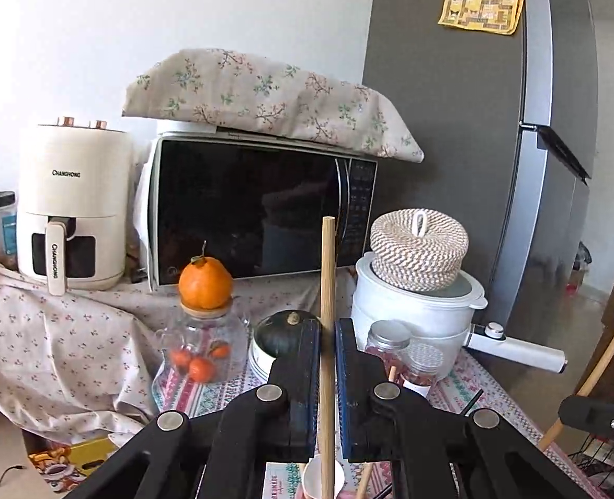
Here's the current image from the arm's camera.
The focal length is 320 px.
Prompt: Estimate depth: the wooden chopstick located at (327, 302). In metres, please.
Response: Around 0.133 metres.

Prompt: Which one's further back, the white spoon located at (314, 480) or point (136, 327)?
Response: Point (136, 327).

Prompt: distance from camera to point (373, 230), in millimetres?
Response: Around 498 millimetres.

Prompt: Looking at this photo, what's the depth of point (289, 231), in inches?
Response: Around 24.6 inches.

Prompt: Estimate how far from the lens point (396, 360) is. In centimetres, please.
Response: Around 41.8 centimetres.

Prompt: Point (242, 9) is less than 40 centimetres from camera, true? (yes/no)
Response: No.

